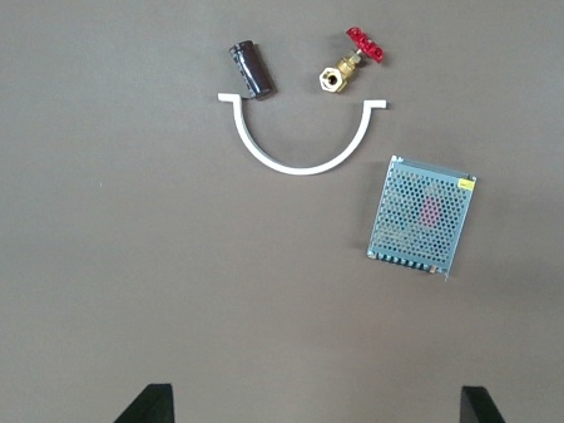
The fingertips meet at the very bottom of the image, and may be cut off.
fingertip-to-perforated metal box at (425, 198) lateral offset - 10.1 centimeters right
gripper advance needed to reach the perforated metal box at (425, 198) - 41.6 centimeters
